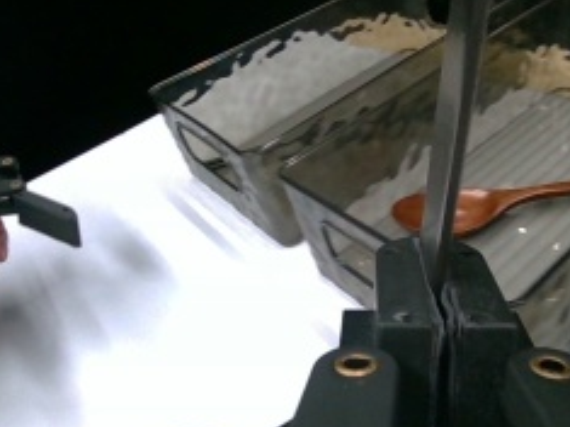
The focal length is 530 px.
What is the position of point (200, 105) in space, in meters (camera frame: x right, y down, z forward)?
(-0.065, -0.085, 0.440)

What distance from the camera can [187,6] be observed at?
88.5 cm

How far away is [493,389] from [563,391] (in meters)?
0.013

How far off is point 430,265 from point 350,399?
3.6cm

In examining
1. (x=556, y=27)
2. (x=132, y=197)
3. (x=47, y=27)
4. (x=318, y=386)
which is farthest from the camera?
(x=47, y=27)

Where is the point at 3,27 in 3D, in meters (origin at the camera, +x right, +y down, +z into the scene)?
(-0.341, -0.228, 0.725)

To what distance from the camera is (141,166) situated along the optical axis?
511 mm

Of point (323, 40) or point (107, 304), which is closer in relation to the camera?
point (107, 304)

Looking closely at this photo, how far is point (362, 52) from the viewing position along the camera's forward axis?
51.0cm

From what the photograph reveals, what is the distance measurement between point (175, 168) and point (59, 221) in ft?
0.530

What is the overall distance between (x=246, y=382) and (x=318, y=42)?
12.46 inches

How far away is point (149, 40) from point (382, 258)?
2.730 feet

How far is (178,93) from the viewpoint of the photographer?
0.426 meters

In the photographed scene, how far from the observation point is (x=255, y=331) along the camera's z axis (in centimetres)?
30.6

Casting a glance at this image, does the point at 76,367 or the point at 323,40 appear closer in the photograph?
the point at 76,367

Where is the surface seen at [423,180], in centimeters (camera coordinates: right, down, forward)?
(9.5, -2.2, 35.1)

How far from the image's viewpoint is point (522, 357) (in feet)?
0.218

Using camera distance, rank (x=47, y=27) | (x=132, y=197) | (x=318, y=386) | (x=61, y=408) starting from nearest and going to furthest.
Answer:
(x=318, y=386)
(x=61, y=408)
(x=132, y=197)
(x=47, y=27)

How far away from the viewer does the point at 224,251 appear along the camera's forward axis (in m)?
0.373

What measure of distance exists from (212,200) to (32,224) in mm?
128

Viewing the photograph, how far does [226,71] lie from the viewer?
1.454 feet

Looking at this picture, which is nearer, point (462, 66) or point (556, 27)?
point (462, 66)

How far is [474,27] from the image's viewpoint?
7.2 centimetres
